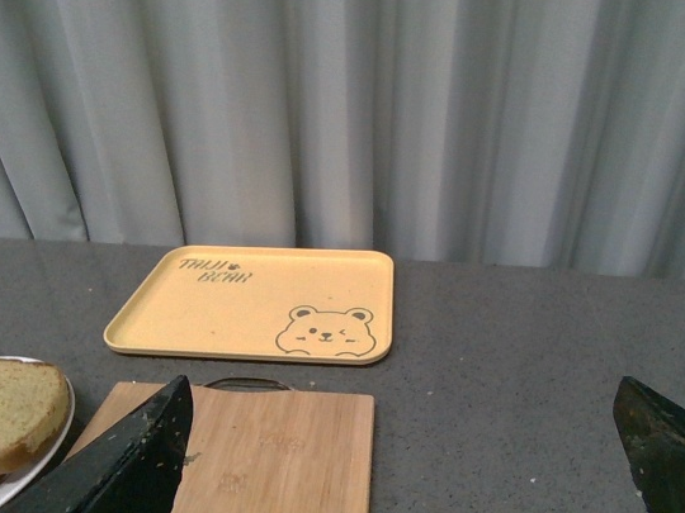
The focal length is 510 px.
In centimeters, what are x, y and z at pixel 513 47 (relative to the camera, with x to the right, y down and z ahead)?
(20.3, -24.8, 60.3)

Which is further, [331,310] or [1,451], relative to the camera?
[331,310]

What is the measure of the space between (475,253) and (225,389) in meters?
0.42

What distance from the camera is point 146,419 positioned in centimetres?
8.2

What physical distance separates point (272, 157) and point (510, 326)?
0.36 meters

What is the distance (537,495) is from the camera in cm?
37.2

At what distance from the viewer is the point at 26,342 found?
556mm

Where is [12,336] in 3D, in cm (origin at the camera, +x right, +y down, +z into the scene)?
(-37.1, 9.0, 56.6)

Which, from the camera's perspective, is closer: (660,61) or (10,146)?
(660,61)

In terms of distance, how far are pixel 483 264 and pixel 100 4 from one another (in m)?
0.58

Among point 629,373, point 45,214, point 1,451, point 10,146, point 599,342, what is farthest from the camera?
point 45,214

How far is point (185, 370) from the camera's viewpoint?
510 mm

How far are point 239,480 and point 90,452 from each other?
0.33 metres

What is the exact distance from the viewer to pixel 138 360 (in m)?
0.53

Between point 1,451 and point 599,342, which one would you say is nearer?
point 1,451

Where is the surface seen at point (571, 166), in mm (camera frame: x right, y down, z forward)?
(288, -113, 632)

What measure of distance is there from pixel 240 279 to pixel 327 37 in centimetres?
31.2

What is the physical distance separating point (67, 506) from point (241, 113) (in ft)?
1.96

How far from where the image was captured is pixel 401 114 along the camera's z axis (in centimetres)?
65.4

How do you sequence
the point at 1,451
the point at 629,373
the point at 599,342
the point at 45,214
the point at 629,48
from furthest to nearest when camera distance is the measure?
the point at 45,214 > the point at 629,48 > the point at 599,342 > the point at 629,373 > the point at 1,451

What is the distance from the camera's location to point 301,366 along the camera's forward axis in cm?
51.1

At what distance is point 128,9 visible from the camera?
0.58 meters

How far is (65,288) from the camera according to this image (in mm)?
654
